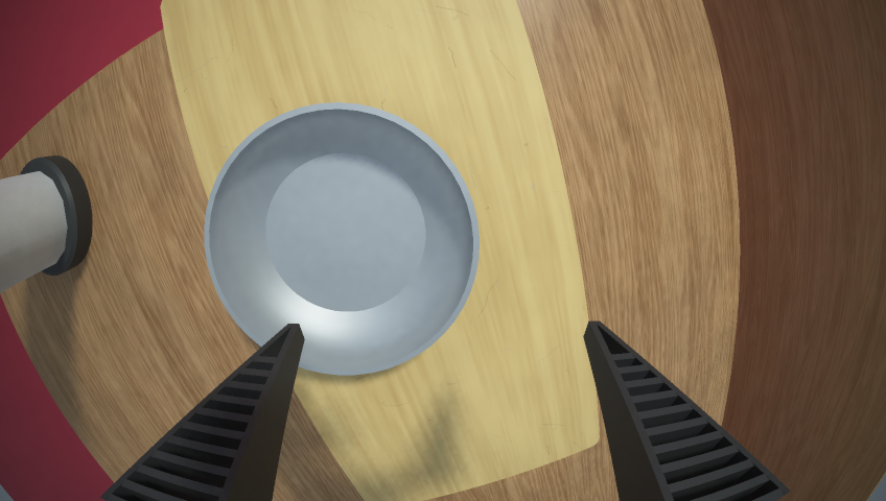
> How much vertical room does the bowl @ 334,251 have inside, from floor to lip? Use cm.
3.3 cm
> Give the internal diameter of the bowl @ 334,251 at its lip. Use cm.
14.0 cm
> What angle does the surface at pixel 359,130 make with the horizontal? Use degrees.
45 degrees
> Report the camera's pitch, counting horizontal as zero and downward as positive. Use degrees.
73 degrees
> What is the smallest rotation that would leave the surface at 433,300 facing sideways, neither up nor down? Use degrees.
40 degrees
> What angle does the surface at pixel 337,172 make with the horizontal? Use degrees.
0 degrees
